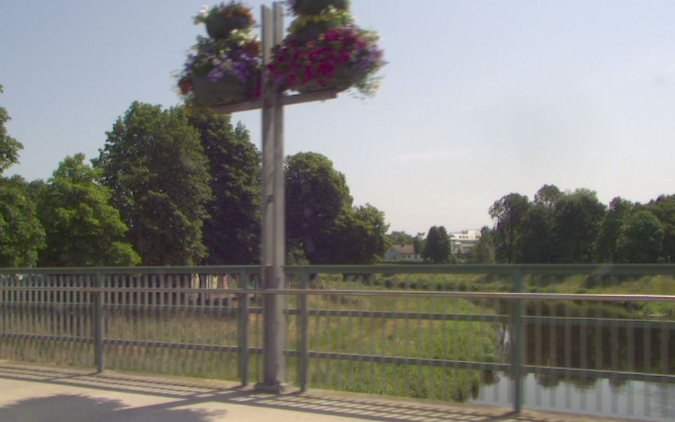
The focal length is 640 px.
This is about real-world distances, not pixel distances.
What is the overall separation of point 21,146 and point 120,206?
15025 millimetres

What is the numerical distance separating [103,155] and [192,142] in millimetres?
7116

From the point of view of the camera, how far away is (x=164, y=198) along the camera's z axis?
4643cm

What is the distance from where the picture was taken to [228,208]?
5473 centimetres

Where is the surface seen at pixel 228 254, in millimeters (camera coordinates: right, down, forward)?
(-9643, 3623, 54694)

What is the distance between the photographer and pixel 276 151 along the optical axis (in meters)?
6.78

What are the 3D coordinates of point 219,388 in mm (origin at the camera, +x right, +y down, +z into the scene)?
(-6874, 9880, 35724)

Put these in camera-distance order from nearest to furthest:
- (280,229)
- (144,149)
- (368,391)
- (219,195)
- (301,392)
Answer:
1. (280,229)
2. (368,391)
3. (301,392)
4. (144,149)
5. (219,195)

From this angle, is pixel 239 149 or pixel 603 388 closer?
pixel 603 388

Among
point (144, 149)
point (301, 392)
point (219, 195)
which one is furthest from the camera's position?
point (219, 195)

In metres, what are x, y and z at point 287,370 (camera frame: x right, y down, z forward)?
(-0.53, 1.63, 6.63)

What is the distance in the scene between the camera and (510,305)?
19.0 ft

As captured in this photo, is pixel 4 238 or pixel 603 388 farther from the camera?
pixel 4 238

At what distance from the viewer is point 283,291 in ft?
22.2

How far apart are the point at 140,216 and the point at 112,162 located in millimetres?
5376

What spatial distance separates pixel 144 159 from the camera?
47.0 m

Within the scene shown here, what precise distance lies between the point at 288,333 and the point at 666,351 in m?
3.37

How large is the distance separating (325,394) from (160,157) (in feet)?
91.3

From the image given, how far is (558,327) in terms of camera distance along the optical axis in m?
5.77

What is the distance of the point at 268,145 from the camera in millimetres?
6862

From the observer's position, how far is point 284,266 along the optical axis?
268 inches

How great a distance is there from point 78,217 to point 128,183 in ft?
24.9

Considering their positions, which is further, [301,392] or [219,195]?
[219,195]
